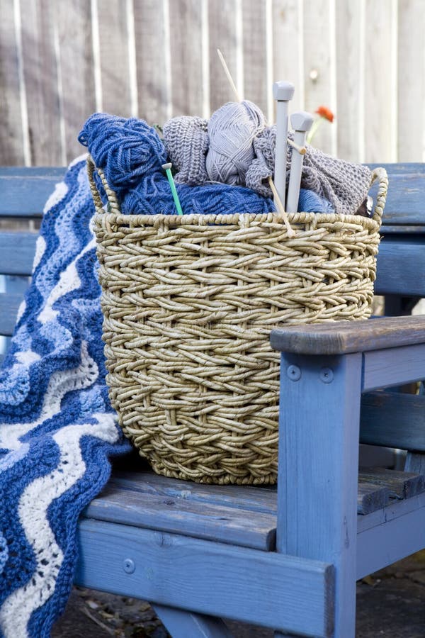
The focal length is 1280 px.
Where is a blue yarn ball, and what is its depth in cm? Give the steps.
Location: (192, 198)
Opposite edges: (124, 197), (273, 203)
Size in the image = √((273 - 124)² + (203 - 197)²) = 149 px
Physical size ≈ 20.9 cm
Depth = focal length · physical size / size in the image = 1280 · 20.9 / 149 = 179.5 cm
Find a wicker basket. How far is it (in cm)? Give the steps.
Location: (219, 325)
Opposite edges: (134, 444), (377, 169)
Size in the image = √((377 - 134)² + (444 - 169)²) = 367 px
Physical size ≈ 51.1 cm
Depth = focal length · physical size / size in the image = 1280 · 51.1 / 367 = 178.2 cm
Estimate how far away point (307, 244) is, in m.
1.750
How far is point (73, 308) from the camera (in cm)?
221.0
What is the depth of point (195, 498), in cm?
181.1
